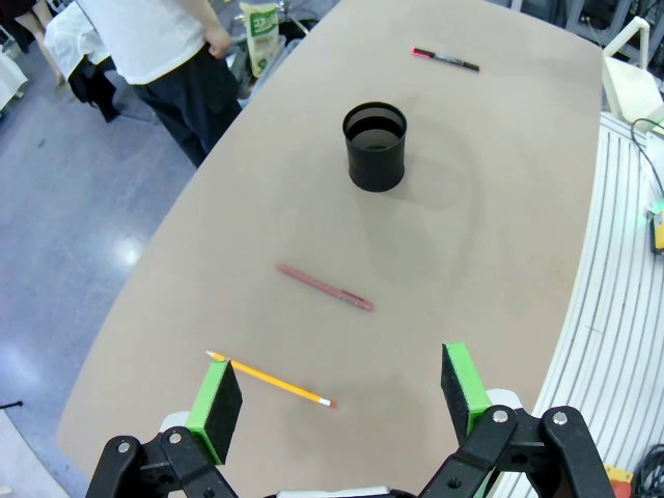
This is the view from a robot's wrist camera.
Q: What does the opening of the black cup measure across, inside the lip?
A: 0.077 m
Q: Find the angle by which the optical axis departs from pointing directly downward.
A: 23°
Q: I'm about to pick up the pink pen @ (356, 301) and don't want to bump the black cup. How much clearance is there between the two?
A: 0.142 m
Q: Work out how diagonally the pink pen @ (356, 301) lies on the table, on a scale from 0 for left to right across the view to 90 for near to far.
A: 28°
